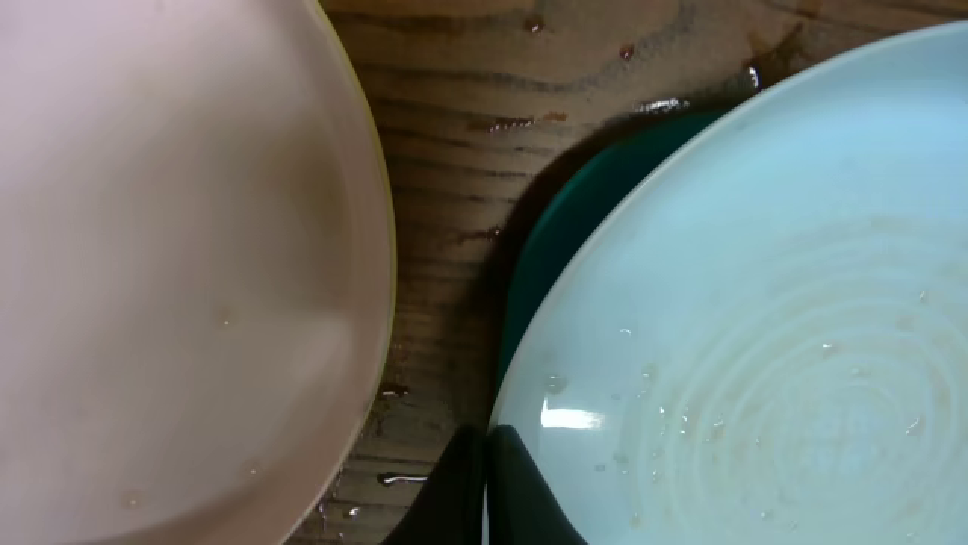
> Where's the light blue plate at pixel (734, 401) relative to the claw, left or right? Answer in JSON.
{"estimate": "right"}
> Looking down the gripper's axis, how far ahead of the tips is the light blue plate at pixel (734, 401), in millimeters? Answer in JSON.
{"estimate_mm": 23}
